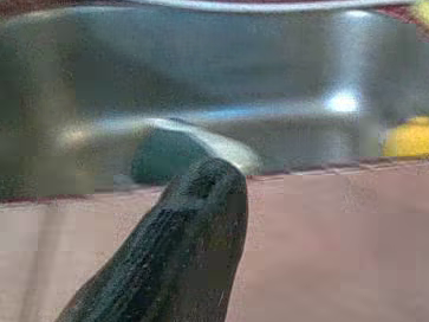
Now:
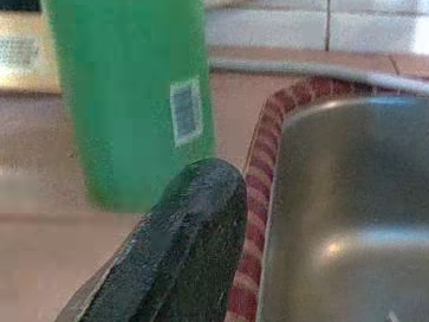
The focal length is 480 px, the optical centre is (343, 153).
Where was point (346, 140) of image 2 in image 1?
[72, 42]
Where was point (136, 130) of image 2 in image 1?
out of view
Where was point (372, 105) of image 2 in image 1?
[91, 12]
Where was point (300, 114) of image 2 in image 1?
[16, 19]
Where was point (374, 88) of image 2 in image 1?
out of view
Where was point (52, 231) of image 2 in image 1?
out of view
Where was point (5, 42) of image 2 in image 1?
out of view
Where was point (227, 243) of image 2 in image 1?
on the gripper
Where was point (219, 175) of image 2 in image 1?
on the gripper
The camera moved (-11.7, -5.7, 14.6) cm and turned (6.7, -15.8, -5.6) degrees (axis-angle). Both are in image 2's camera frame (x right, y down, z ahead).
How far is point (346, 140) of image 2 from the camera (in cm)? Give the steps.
Match in image 1: (72, 42)
Lens distortion: small
Without the rotation = (72, 42) rotated by (-6.7, 15.8, 5.6) degrees = (238, 92)
Disparity in x = 238 - 346 = -108 px
Pixels from centre = 238 - 343 = -105 px
Depth = (focal length * move right - pixels from centre * move ahead) / disparity = (480 * (-11.7) - (-105) * 14.6) / (-108) = (-5616 - (-1533)) / (-108) = -4083 / (-108) = 37.8 cm
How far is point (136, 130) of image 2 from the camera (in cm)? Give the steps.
Match in image 1: out of view, so can't triangulate
Depth by eye ≈ 19.0 cm
